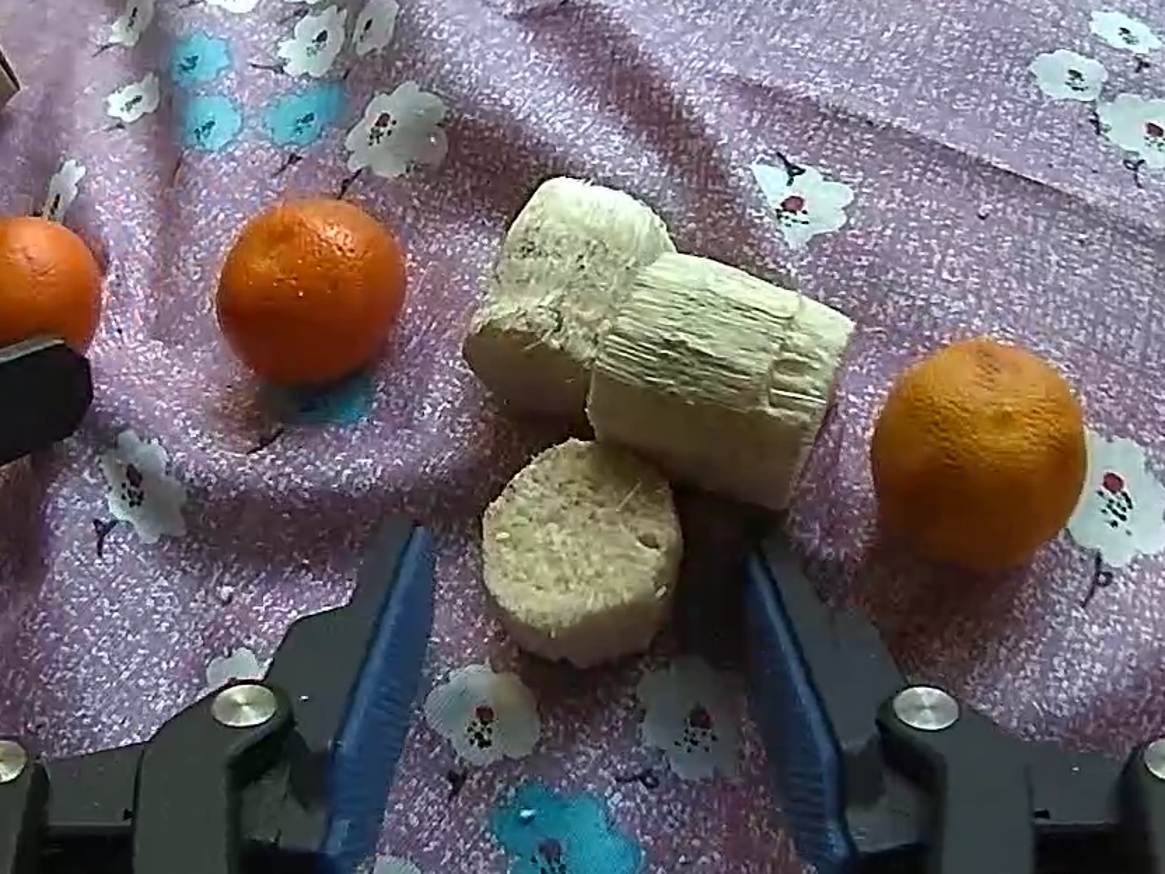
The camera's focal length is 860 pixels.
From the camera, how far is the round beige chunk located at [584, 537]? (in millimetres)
114

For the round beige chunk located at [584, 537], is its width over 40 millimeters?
No.

